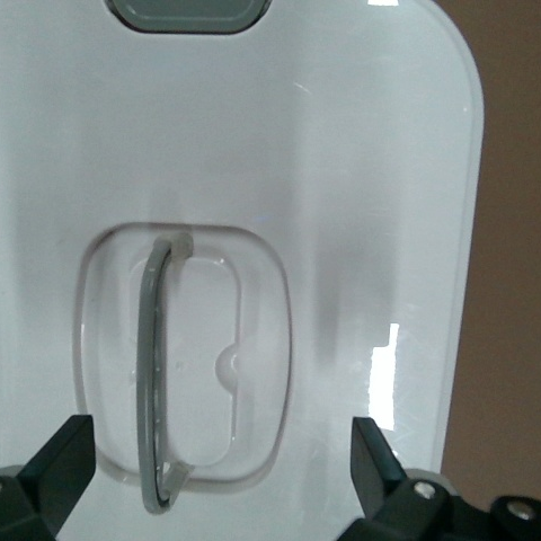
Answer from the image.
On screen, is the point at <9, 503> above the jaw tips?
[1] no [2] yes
1
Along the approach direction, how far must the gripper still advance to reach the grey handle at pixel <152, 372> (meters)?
0.010 m
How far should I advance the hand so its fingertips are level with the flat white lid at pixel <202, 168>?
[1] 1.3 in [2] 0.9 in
2
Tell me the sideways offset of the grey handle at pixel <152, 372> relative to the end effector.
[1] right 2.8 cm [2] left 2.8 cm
2
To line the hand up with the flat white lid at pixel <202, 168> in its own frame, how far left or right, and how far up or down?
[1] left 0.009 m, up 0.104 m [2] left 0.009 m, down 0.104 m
1
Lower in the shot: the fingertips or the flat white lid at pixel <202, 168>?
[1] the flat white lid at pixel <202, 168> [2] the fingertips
2
